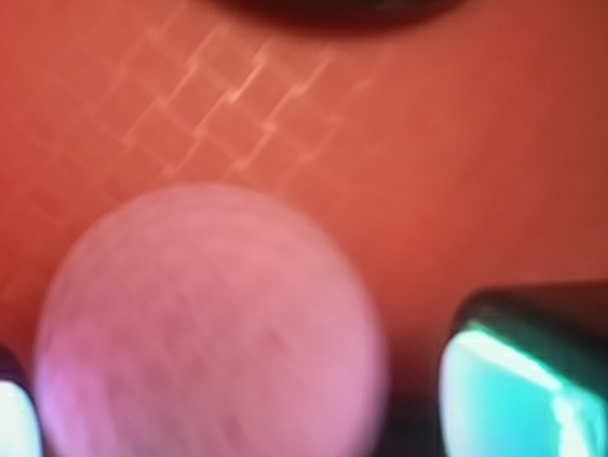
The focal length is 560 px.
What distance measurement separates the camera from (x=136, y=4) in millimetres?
94

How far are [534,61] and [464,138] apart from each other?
0.079 feet

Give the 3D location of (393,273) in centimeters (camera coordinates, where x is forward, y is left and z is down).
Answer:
(10.5, -1.7, 0.8)

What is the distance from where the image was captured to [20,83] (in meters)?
0.089

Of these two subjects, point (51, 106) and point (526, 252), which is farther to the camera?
point (526, 252)

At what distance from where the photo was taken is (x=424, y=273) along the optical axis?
0.107 m

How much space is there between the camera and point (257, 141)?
0.099 m

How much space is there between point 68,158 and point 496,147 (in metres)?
0.081

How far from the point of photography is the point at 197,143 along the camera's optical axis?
0.316ft

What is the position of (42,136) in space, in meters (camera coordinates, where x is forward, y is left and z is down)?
(0.090, 0.044, -0.015)

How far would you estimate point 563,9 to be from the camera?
0.118 m

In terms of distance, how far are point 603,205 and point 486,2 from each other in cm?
4.9

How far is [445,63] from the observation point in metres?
0.110

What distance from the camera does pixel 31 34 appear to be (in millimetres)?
90

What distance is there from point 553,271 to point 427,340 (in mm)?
31

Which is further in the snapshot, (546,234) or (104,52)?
(546,234)

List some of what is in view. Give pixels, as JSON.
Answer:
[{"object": "small pale pink ball", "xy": [214, 367]}]
